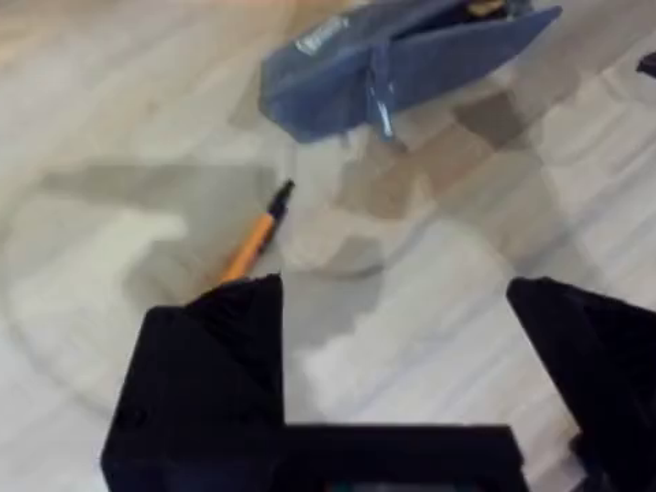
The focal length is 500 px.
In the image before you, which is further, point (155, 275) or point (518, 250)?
point (518, 250)

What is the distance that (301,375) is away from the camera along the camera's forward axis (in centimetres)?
40.7

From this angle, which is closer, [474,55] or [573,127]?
[474,55]

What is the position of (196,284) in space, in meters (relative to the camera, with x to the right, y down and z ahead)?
(-0.103, 0.030, 0.380)

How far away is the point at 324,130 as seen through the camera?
15.28 inches

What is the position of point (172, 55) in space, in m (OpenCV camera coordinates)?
(-0.119, -0.146, 0.375)

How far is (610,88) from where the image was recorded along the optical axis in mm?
498

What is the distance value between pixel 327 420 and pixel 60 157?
294 millimetres

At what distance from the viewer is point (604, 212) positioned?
0.50 metres

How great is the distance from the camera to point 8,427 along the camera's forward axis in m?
0.34

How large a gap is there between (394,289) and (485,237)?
0.10 m

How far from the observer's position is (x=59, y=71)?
1.148 ft

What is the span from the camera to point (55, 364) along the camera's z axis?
1.143ft

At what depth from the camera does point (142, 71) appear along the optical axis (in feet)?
1.21

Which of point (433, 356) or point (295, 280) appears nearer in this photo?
point (295, 280)

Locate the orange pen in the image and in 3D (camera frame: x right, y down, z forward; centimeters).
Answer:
[258, 245], at (-5.4, -0.1, 38.7)

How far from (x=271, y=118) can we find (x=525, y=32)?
0.20 meters

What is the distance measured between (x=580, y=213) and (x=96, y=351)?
0.44 metres
